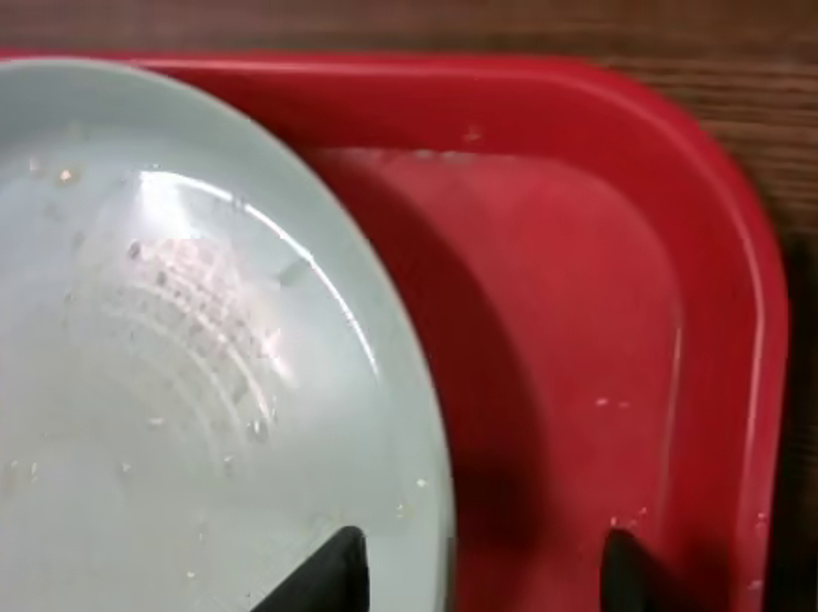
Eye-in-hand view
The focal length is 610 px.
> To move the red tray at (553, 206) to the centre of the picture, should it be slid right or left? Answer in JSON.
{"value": "left"}
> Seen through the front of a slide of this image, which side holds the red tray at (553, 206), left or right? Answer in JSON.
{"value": "right"}
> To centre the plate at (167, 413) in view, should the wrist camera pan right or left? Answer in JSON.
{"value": "left"}
